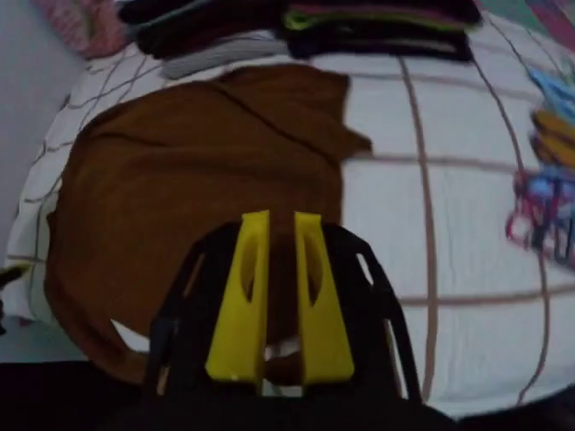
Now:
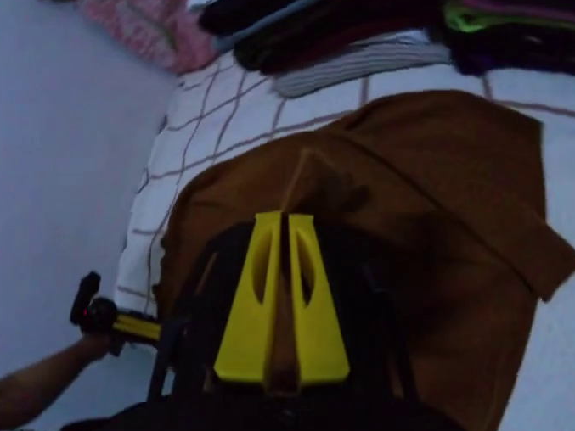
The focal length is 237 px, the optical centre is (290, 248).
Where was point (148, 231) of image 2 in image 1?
[37, 198]
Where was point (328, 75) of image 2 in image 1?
[200, 62]
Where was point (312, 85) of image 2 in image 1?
[188, 69]
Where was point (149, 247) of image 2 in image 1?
[37, 212]
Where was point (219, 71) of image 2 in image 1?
[123, 59]
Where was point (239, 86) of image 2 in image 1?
[137, 71]
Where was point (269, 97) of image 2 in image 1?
[158, 78]
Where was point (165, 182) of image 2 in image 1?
[59, 154]
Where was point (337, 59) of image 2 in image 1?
[208, 50]
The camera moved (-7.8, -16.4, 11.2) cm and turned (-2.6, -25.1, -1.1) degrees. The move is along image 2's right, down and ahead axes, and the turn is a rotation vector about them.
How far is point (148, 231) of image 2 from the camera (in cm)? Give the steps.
Same point in image 1: (37, 198)
Lens distortion: too large to triangulate
Depth by eye ~ 72.3 cm
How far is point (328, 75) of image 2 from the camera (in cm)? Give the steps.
Same point in image 1: (200, 62)
Lens distortion: too large to triangulate
Depth by eye ~ 39.0 cm
